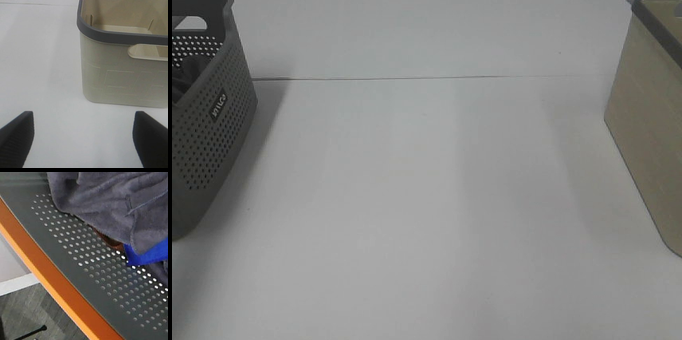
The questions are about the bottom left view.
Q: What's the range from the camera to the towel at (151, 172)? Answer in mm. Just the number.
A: 344
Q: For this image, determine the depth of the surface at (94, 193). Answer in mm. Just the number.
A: 398
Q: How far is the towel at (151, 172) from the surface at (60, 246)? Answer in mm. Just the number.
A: 138
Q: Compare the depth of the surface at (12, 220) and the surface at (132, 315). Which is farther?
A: surface at (12, 220)
